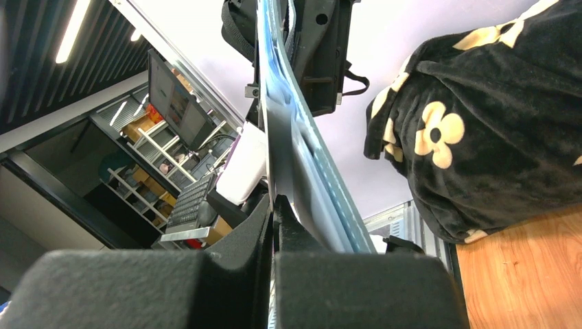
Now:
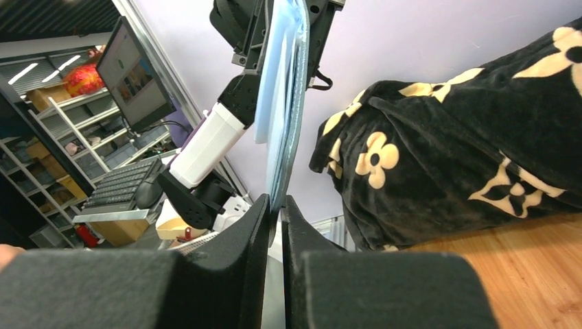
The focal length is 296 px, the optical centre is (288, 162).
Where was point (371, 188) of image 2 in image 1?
[438, 168]
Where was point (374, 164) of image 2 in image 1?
[435, 140]
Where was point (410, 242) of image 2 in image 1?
[501, 224]
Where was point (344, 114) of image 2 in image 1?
[390, 90]
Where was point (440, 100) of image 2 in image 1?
[510, 44]
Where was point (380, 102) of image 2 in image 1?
[431, 66]
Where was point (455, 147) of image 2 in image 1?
[541, 102]
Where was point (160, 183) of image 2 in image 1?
[210, 203]
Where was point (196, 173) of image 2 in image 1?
[243, 189]
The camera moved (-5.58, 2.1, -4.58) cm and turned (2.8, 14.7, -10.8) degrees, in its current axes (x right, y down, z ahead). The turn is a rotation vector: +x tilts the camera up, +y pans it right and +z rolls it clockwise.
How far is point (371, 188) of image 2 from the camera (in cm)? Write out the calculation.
Same point in image 1: (438, 168)
Lens distortion: small
Without the rotation = (438, 168) rotated by (-2.8, -14.7, 10.8) degrees = (348, 200)
Parallax in x = 348 - 371 = -23 px
Pixels from centre = 348 - 288 = 60 px
Depth = (focal length * move right - pixels from centre * move ahead) / parallax = (296 * (-5.58) - 60 * (-4.58)) / (-23) = (-1651.68 - (-274.8)) / (-23) = -1376.88 / (-23) = 59.9 cm
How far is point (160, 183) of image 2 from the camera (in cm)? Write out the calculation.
Same point in image 1: (210, 203)
Lens distortion: small
Without the rotation = (210, 203) rotated by (-2.8, -14.7, 10.8) degrees = (111, 198)
Parallax in x = 111 - 160 = -49 px
Pixels from centre = 111 - 288 = -177 px
Depth = (focal length * move right - pixels from centre * move ahead) / parallax = (296 * (-5.58) - (-177) * (-4.58)) / (-49) = (-1651.68 - 810.66) / (-49) = -2462.34 / (-49) = 50.3 cm
